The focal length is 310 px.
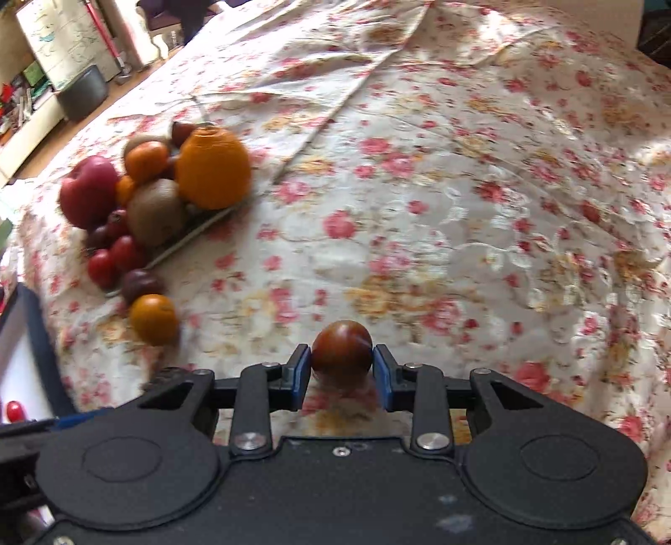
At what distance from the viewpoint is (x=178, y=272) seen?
229 mm

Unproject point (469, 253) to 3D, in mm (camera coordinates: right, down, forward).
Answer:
(85, -16, 200)

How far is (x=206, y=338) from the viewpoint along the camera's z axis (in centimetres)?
19.9

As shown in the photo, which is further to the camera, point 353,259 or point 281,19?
point 281,19

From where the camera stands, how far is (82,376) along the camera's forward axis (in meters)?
0.194

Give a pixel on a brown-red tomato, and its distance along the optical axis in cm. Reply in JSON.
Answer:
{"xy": [342, 354], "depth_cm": 12.9}

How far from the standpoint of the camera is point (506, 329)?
0.583 feet

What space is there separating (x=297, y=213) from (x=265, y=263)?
46 millimetres

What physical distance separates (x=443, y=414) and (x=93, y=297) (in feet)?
0.981

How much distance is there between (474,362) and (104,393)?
0.277 m

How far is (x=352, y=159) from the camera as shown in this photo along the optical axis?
24.9 centimetres

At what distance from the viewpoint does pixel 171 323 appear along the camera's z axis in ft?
0.624

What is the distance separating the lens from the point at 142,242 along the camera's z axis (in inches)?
8.73

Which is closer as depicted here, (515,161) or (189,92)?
(515,161)

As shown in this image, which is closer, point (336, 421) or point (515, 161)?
point (336, 421)

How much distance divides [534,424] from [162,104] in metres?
0.537

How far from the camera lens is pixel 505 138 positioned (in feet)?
0.834

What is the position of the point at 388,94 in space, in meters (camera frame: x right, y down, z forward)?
(0.048, -0.200, 0.300)
